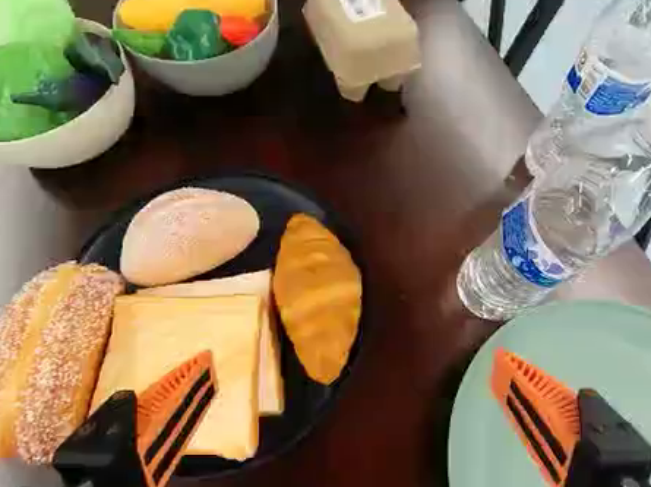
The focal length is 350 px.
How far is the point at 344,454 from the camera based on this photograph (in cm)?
24.1

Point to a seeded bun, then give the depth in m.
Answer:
(43, 360), 0.218 m

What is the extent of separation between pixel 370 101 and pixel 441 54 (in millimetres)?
117

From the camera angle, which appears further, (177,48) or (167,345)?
(177,48)

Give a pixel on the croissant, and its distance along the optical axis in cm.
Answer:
(316, 296), 25.1 cm

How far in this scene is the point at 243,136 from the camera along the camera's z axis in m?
0.39

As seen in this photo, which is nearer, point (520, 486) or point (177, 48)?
point (520, 486)

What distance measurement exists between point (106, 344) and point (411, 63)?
0.37m

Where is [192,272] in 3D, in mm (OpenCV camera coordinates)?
(-106, 24, 287)

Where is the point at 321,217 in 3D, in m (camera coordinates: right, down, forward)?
(-0.003, -0.023, 0.322)

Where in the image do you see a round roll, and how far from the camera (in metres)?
[190,234], 0.276 metres

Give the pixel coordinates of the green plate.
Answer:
(635, 416)

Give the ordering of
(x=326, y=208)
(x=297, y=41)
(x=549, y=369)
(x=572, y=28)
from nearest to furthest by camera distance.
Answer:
(x=549, y=369)
(x=326, y=208)
(x=297, y=41)
(x=572, y=28)

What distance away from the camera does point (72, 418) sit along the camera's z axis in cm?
21.9

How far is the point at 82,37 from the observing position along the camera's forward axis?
354 mm

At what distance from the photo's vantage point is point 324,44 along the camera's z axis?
38.6cm

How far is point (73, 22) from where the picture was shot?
0.37m

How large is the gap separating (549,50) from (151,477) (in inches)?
76.60

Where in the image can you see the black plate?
(344, 237)

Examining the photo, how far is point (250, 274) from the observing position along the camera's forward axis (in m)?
0.29

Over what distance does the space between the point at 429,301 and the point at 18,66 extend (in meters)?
0.39

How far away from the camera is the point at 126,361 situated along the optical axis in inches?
9.61

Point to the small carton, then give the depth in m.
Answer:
[364, 28], 0.354 m
